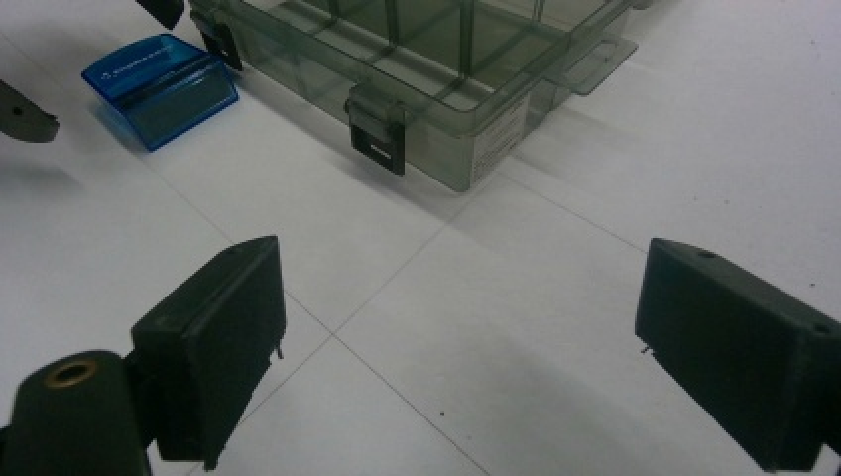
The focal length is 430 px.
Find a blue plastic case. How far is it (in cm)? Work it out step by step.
Pixel: (161, 80)
Endpoints: (117, 111), (208, 55)
Span in pixels = √((208 - 117)² + (111 - 55)²) = 107 px
True span ≈ 4.8 cm
Distance = focal length · true span / span in pixels = 430 · 4.8 / 107 = 19.3 cm
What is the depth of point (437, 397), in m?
0.130
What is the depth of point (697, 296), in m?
0.077
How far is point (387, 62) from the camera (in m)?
0.228
